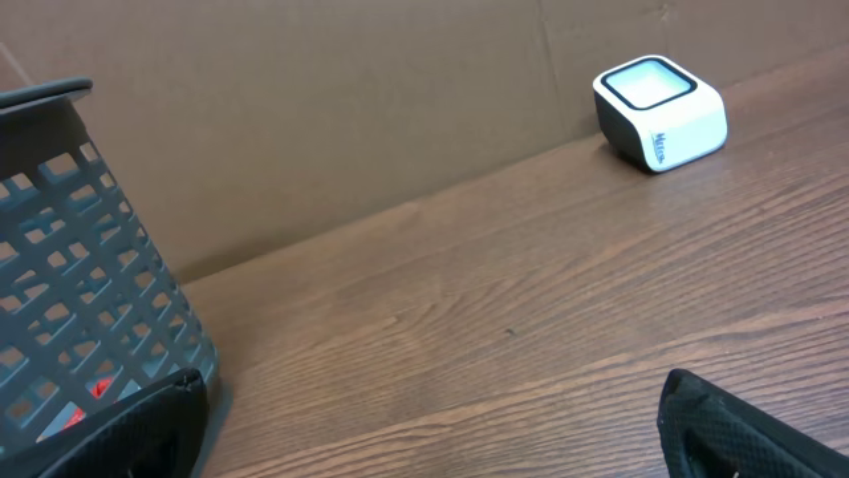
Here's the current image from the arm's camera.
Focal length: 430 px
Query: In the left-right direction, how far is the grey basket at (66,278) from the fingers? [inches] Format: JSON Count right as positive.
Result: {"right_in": -8.4}
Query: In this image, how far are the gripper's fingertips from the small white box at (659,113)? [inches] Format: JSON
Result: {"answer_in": 17.5}
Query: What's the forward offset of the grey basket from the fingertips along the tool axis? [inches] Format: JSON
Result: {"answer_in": 5.8}
